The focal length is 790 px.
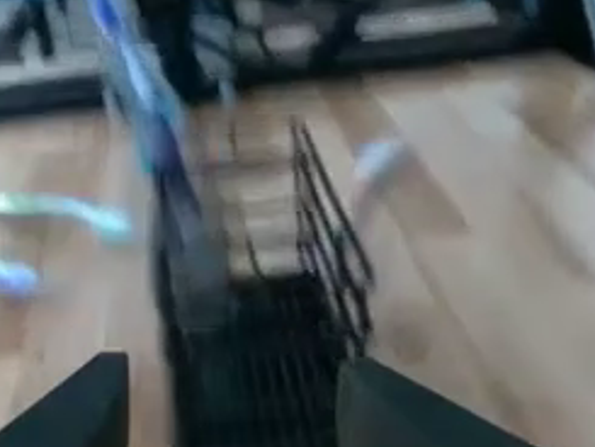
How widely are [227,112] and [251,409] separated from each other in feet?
1.346

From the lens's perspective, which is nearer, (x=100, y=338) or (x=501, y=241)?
(x=100, y=338)

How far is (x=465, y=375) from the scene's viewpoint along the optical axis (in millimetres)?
377

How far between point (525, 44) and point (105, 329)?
0.533 metres

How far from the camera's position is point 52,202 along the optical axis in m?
0.536

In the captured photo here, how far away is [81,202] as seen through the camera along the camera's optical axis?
1.842 feet

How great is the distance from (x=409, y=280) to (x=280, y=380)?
0.120 meters

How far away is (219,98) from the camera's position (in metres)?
0.740

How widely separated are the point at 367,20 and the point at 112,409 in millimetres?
740

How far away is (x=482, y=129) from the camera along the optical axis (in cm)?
63.9

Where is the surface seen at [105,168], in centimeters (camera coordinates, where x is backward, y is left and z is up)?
(-61.6, 15.4, 4.4)

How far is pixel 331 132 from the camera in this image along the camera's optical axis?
65.4cm

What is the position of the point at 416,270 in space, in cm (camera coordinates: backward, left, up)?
(-46.0, -6.4, -2.7)

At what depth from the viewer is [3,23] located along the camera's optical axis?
1772mm

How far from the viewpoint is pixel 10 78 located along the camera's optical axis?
80.2cm

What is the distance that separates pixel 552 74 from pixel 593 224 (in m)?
0.281

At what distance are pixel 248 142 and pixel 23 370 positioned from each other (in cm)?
31.2

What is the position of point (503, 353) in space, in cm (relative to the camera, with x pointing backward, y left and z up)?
(-39.1, -9.5, -6.2)

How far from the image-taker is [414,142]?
627 mm

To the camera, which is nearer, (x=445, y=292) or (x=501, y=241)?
(x=445, y=292)
